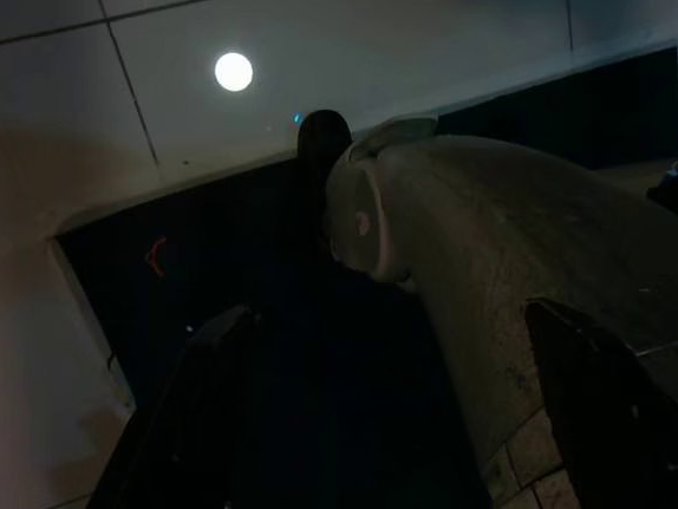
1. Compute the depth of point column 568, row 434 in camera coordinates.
I'd say 0.090m.
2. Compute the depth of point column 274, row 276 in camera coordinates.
I'd say 0.599m.
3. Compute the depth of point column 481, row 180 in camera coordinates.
I'd say 0.179m.
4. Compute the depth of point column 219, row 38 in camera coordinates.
I'd say 0.547m.
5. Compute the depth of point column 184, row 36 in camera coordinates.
I'd say 0.539m.
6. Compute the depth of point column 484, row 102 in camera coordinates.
I'd say 0.624m.
